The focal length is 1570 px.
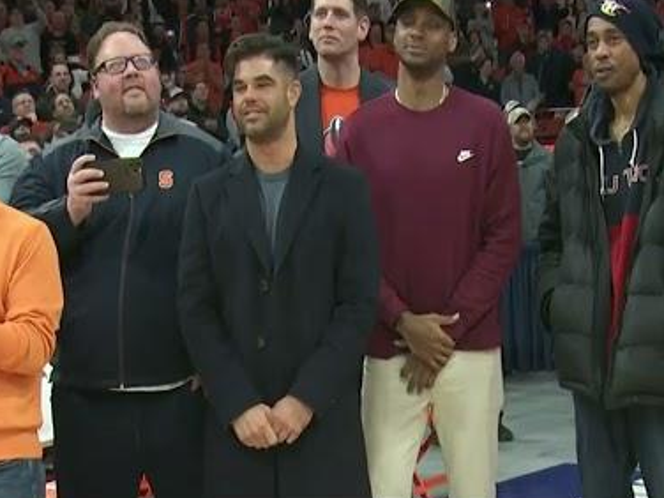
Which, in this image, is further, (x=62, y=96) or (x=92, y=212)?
(x=62, y=96)

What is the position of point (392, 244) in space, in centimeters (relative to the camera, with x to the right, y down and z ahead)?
(18, -1, 471)

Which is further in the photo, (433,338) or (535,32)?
(535,32)

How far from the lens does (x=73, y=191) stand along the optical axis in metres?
4.47

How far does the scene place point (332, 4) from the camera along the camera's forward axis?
5.12m

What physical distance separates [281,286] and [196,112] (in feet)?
32.2

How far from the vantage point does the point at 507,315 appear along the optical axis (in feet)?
33.1

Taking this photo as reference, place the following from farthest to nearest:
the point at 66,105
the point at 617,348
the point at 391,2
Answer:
the point at 391,2 > the point at 66,105 > the point at 617,348

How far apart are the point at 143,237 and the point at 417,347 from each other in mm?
868

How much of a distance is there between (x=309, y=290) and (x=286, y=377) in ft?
0.82

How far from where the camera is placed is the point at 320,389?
4.34 metres

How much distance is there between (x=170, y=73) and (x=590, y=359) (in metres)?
12.3

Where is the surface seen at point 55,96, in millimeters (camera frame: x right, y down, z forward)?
(-2291, -1269, 13110)

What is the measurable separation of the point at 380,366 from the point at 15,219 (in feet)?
3.91

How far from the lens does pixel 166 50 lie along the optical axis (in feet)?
55.2

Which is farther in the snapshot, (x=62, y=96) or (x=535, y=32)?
(x=535, y=32)

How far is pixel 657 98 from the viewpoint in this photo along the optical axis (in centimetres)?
444

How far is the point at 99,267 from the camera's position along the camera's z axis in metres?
4.61

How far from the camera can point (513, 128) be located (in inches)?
395

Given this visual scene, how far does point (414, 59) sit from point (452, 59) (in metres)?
0.59

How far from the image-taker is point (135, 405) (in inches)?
181

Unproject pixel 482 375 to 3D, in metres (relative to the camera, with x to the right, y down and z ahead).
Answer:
(0.46, 0.38, 4.76)

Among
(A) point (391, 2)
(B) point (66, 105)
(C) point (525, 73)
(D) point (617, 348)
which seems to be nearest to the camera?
(D) point (617, 348)
